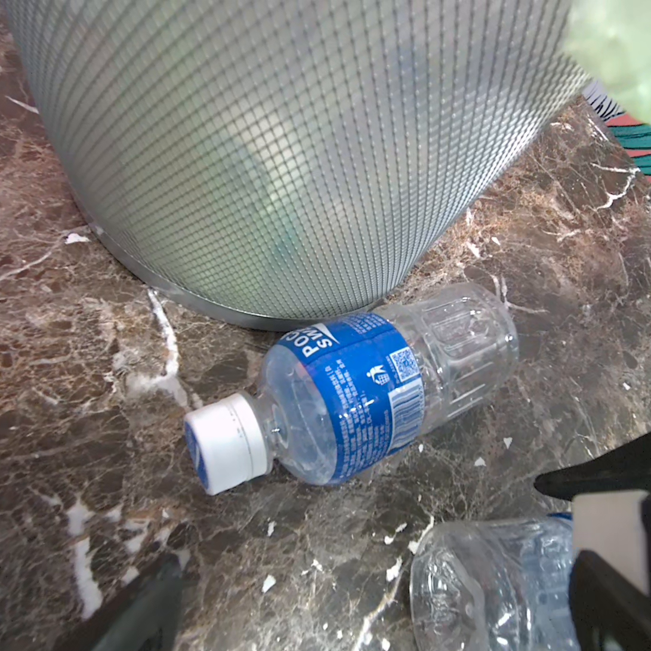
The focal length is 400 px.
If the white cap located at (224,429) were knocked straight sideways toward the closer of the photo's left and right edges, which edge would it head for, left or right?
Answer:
left
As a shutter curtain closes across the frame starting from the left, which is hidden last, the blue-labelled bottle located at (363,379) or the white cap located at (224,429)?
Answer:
the blue-labelled bottle
